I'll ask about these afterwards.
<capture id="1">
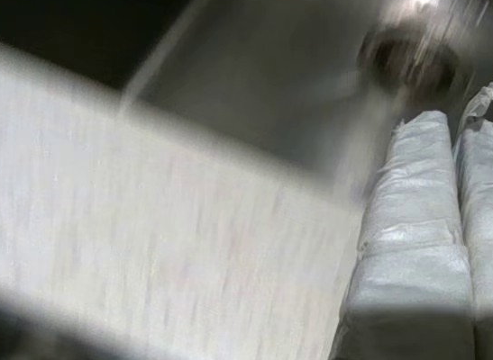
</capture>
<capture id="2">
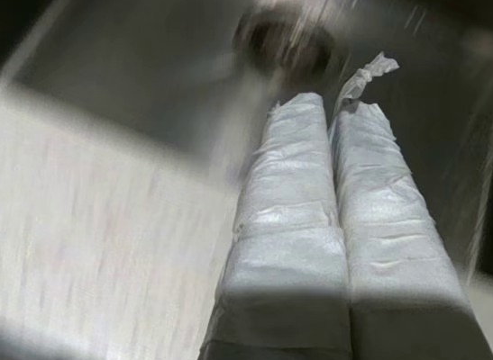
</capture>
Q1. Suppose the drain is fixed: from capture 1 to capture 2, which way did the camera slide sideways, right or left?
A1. right

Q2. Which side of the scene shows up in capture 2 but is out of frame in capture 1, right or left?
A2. right

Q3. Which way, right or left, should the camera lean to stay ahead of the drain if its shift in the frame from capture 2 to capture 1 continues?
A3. right

